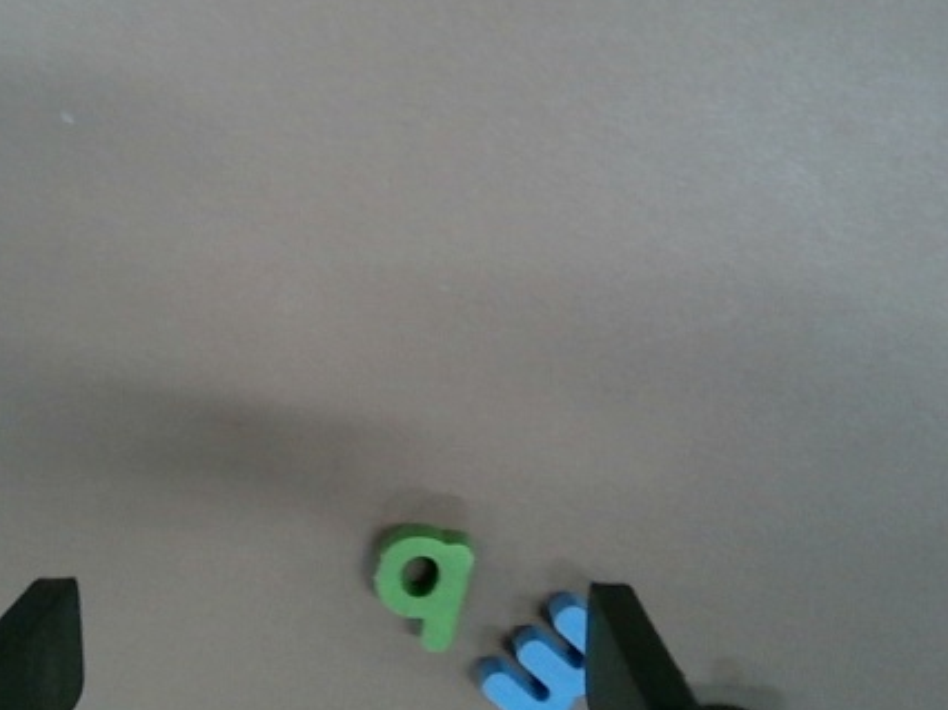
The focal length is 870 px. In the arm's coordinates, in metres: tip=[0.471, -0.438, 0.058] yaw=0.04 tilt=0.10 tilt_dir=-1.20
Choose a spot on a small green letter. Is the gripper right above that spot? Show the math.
Small green letter: at (421, 568)
Going straight down, the gripper lands at: (340, 497)
Gap right in the image ≈ 0.021 m
Gap up in the image ≈ -0.020 m
Image right, in the arm's axes = (cos(yaw), sin(yaw)) = (cos(0.04), sin(0.04)) = (0.999, 0.040)
Image up, in the arm's axes = (-sin(yaw), cos(yaw)) = (-0.040, 0.999)
Move = gap right × image right + gap up × image up = 0.021 × (0.999, 0.040) + (-0.020) × (-0.040, 0.999) = (0.022, -0.019) m
Target = tip + move = (0.471, -0.438) + (0.022, -0.019) = (0.493, -0.457) m
Distance to move = √(0.022² + (-0.019)²) = 0.029 m
Lined up (within 0.02 m)? 0.029 ≥ 0.02, so no
